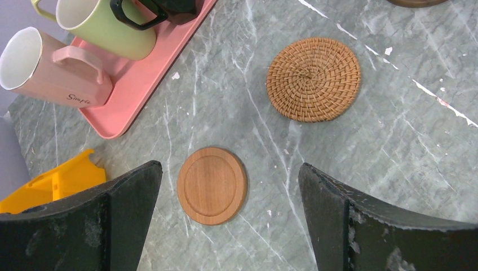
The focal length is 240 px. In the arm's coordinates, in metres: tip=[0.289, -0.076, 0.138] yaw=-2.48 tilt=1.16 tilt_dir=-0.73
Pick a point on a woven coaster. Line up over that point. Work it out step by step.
Woven coaster: at (313, 79)
Spot straight below the gripper: (277, 179)
Gap right in the image ≈ 0.045 m
Gap up in the image ≈ 0.105 m
Image right, in the arm's axes = (cos(yaw), sin(yaw)) = (cos(-2.48), sin(-2.48)) = (-0.789, -0.614)
Image up, in the arm's axes = (-sin(yaw), cos(yaw)) = (0.614, -0.789)
Move = gap right × image right + gap up × image up = 0.045 × (-0.789, -0.614) + 0.105 × (0.614, -0.789) = (0.029, -0.110) m
New position = tip + move = (0.289, -0.076) + (0.029, -0.110) = (0.318, -0.186) m
Distance to move = √(0.029² + (-0.110)²) = 0.114 m
Lined up to begin with (within 0.02 m)? 0.114 ≥ 0.02, so no
